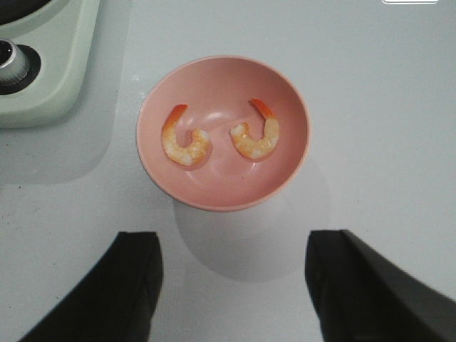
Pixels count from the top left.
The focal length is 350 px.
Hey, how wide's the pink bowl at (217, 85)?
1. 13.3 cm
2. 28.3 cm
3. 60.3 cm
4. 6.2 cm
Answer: 1. 13.3 cm
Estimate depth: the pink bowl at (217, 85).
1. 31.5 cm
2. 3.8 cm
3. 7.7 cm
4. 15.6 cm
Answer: 1. 31.5 cm
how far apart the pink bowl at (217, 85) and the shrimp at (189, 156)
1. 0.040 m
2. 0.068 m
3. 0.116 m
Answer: 2. 0.068 m
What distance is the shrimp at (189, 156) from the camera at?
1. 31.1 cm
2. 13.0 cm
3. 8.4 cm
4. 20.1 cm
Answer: 1. 31.1 cm
